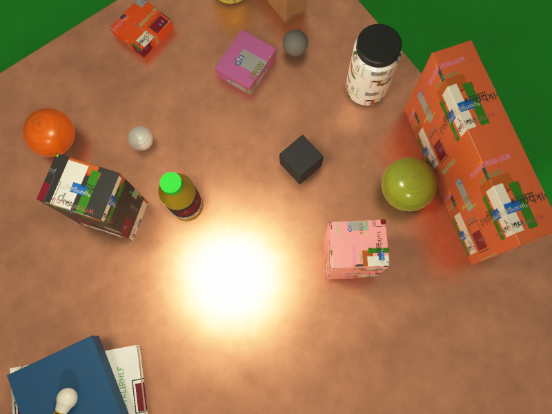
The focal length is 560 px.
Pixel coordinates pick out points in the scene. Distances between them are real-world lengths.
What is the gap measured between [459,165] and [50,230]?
63.3cm

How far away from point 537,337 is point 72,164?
2.346 feet

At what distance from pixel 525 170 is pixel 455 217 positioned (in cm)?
17.4

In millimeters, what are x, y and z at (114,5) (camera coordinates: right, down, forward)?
(-284, -356, 988)

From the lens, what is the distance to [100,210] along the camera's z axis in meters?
0.736

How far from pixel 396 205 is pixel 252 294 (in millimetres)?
258

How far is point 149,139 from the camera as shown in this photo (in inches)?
35.29

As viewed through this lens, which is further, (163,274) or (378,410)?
(163,274)

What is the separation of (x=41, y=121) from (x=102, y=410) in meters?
0.439

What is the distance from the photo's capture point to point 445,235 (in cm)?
87.9

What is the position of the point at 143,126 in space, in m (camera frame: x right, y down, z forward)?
(-0.213, -0.130, 0.904)

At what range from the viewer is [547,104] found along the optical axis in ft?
5.744

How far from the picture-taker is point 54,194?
743 mm

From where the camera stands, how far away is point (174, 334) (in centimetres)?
85.1

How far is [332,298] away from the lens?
2.819 feet

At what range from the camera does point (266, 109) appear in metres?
0.935

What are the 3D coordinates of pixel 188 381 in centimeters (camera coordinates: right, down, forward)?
(-13.1, 26.0, 83.5)

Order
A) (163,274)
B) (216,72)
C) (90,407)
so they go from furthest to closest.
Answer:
(216,72) > (163,274) > (90,407)

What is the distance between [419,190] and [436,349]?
0.785ft

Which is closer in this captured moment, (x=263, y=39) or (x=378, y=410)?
(x=378, y=410)

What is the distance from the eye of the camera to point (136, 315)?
859 mm

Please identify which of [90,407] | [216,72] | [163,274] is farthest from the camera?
[216,72]
